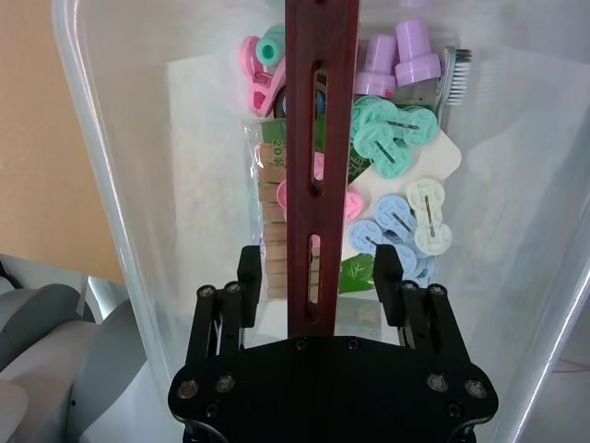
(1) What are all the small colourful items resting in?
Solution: They are resting in a clear plastic bin.
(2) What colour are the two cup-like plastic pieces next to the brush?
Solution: Light purple
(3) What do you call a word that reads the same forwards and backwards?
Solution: A palindrome
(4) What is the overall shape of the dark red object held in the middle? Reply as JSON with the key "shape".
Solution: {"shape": "long, flat bar with slots"}
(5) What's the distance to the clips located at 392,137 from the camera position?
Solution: 23.1cm
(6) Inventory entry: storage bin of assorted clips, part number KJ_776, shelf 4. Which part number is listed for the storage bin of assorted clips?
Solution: The part number listed is KJ_776.
